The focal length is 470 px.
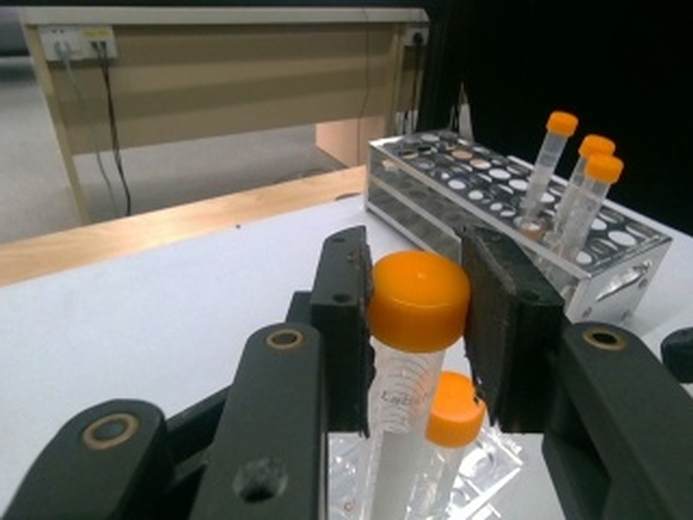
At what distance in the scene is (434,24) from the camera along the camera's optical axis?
56.94 inches

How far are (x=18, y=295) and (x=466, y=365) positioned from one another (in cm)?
32.5

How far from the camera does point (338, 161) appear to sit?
2381 mm

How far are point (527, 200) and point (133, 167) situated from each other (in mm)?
2173

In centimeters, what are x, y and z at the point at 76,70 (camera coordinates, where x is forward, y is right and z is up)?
(130.9, -73.6, 51.9)

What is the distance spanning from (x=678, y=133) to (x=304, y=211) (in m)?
0.903

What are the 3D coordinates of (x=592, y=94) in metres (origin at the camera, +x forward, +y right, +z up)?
(1.114, 0.599, 0.404)

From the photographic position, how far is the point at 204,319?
0.339 meters

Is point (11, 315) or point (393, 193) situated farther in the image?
point (393, 193)

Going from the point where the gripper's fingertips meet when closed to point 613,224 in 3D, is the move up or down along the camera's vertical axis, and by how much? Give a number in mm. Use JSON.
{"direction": "up", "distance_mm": 28}

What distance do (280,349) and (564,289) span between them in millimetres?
276

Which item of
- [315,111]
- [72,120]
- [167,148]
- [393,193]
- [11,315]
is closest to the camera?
[11,315]

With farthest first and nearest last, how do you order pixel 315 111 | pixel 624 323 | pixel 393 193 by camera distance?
pixel 315 111 → pixel 393 193 → pixel 624 323

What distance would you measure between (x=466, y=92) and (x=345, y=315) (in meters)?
1.619

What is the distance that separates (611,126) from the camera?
3.565ft

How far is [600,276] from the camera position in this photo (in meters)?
0.287

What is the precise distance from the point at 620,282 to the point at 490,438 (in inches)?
7.78

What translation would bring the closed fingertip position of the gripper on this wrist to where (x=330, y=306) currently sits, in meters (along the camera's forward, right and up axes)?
(-0.034, -0.017, -0.006)

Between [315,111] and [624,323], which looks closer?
[624,323]

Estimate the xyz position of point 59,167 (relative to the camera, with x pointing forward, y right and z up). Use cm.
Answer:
(215.3, -128.6, 41.4)

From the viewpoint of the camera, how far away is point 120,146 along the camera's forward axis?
1470 millimetres

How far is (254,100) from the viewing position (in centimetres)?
160.1

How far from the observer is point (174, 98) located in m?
1.476

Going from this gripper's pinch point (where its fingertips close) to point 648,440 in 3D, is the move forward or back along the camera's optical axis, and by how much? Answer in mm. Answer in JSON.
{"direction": "back", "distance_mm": 61}

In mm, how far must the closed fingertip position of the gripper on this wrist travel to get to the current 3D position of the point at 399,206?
330

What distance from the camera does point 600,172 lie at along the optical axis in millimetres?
291

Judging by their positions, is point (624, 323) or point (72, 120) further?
point (72, 120)
